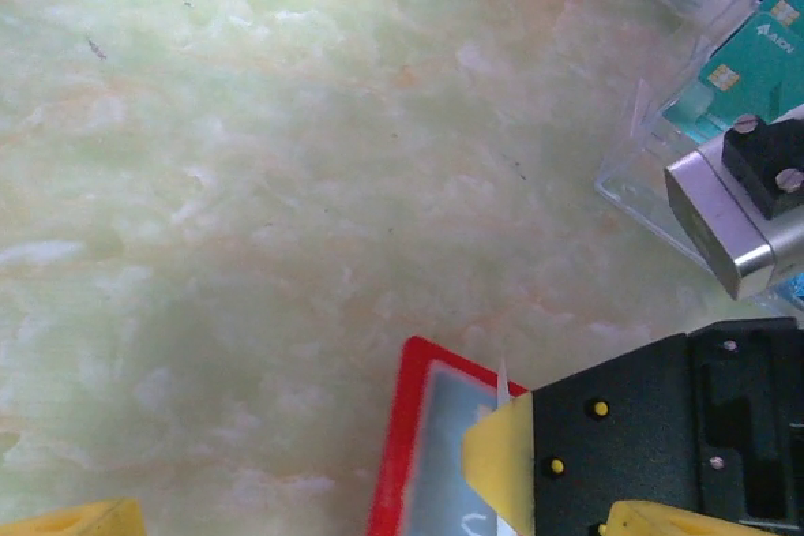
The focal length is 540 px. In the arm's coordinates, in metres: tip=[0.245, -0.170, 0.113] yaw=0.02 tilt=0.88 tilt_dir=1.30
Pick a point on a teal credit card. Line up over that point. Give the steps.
Teal credit card: pixel (754, 75)
Going straight down, the gripper lands at: (280, 499)
Error right in the picture ≈ 0.191 m
Error up in the picture ≈ 0.184 m
Picture right, in the arm's axes = (cos(yaw), sin(yaw)) = (cos(0.02), sin(0.02)) = (1.000, 0.020)
Picture up, in the arm's axes = (-sin(yaw), cos(yaw)) = (-0.020, 1.000)
Move = error right × picture right + error up × picture up = 0.191 × (1.000, 0.020) + 0.184 × (-0.020, 1.000) = (0.187, 0.188) m
Goal = tip + move = (0.245, -0.170) + (0.187, 0.188) = (0.432, 0.018) m
Distance to move = √(0.187² + 0.188²) = 0.265 m
Lined up already (within 0.02 m)? 0.265 ≥ 0.02, so no
